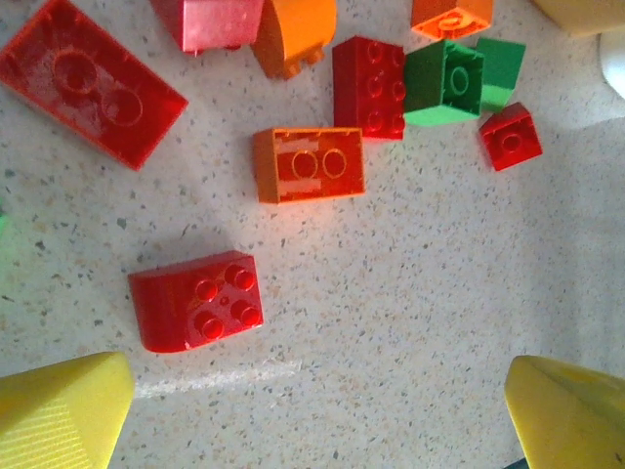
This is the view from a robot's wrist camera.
- To set a block down between the red brick at (196, 302) and the orange brick at (310, 164) in the image, which side of the orange brick at (310, 164) should it go on, right or left? Format: JSON
- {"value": "left"}
- Which side of the orange brick at (310, 164), right or left as the camera sees it, would you poke so that it slides closer to the red brick at (196, 302)? Format: JSON
- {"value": "right"}
